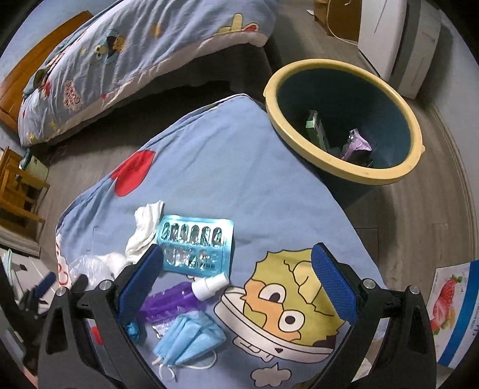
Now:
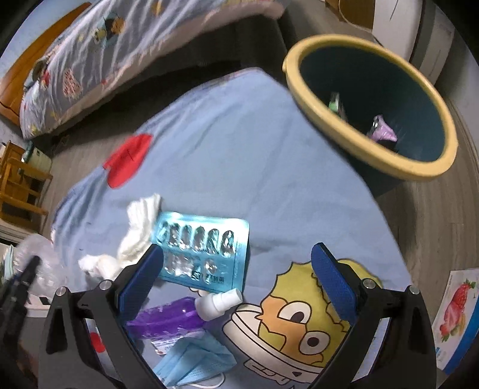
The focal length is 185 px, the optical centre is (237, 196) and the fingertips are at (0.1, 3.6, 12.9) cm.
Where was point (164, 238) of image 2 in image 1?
[166, 236]
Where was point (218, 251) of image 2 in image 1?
[210, 244]
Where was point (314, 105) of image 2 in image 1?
[285, 128]
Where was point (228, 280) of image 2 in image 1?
[218, 267]
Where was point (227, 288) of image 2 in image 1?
[217, 273]
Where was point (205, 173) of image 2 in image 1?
[199, 183]
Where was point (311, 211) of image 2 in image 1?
[283, 211]
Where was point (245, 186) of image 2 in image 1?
[231, 193]
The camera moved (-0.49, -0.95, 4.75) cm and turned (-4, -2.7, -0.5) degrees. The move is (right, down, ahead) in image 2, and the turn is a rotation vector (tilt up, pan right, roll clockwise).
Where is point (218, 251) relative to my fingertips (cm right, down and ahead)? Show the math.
In image 1: (210, 244)
Lens distortion: small
Corrected for the turn = (210, 244) rotated by (4, 2.7, 0.5) degrees = (219, 230)
Shift in y = 230 − 251 = -21 px
Pixels from centre = 230 − 196 = 34 px
Depth = (focal length × move down − pixels from centre × move ahead) ÷ shift = (185 × (-0.95) − 34 × 4.75) ÷ (-21) = (-175.75 − 161.5) ÷ (-21) = -337.25 ÷ (-21) = 16.1 cm
Right of the camera ≈ -1.7 cm
Down from the camera ≈ 5.0 cm
Offset = (right, down, depth) − fingertips = (-1.7, 5.0, 16.1) − (0.1, 3.6, 12.9) = (-1.8, 1.4, 3.2) cm
Between the fingers? no
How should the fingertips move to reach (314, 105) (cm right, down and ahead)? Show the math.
In image 1: (285, 128)
Lens distortion: too large to triangulate
Depth by eye ≈ 14.7 cm
Right of the camera ≈ 7.3 cm
Down from the camera ≈ -8.5 cm
Offset = (right, down, depth) − fingertips = (7.3, -8.5, 14.7) − (0.1, 3.6, 12.9) = (7.2, -12.1, 1.8) cm
Between the fingers? no
